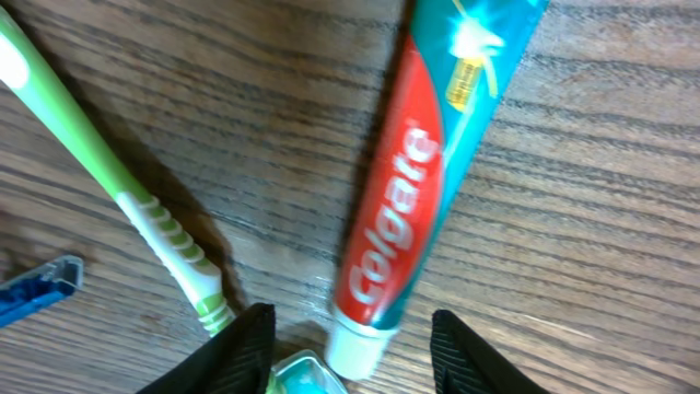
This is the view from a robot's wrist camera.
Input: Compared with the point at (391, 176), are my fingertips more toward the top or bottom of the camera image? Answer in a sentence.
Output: The fingertips are nearer the bottom of the camera image than the point at (391, 176).
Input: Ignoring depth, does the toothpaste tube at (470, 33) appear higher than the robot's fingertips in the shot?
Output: Yes.
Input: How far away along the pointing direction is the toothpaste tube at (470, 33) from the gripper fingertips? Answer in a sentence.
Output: Along the tool axis, the toothpaste tube at (470, 33) sits beyond the tool tip by 9 mm.
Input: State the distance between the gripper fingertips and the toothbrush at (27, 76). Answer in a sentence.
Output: The distance separating the toothbrush at (27, 76) from the fingertips is 97 mm.
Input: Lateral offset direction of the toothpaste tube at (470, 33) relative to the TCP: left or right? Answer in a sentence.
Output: In this image, the toothpaste tube at (470, 33) sits on the gripper's right.
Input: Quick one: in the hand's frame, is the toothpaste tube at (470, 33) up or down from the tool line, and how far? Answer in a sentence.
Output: The up/down offset of the toothpaste tube at (470, 33) from the tool axis, in the tool frame, is 71 mm up.
